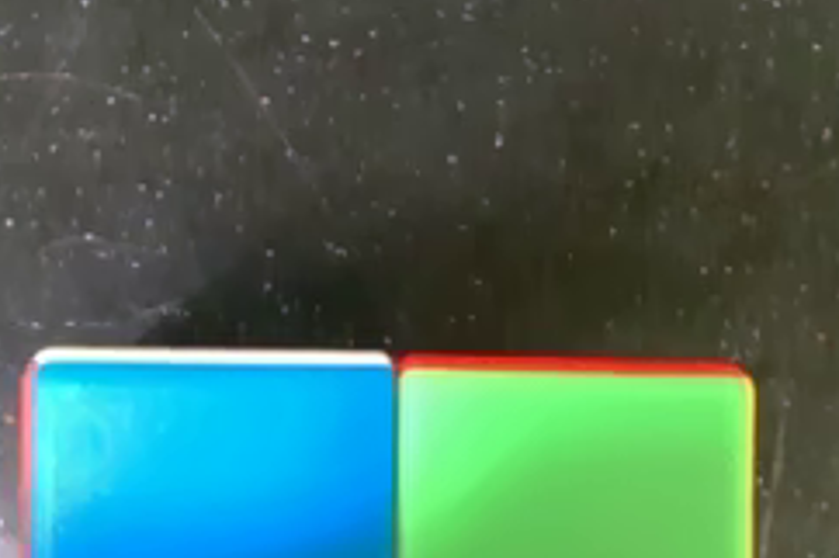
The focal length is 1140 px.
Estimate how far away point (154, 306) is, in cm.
12.6
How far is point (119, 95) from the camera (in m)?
0.127
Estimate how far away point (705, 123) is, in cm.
13.0
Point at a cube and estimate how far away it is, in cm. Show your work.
Location: (209, 497)
Edges: (29, 538), (393, 538)
Size in pixels = 393 - 29 = 364 px
Physical size ≈ 2.5 cm
Distance = focal length · physical size / size in pixels = 1140 · 2.5 / 364 = 7.8 cm
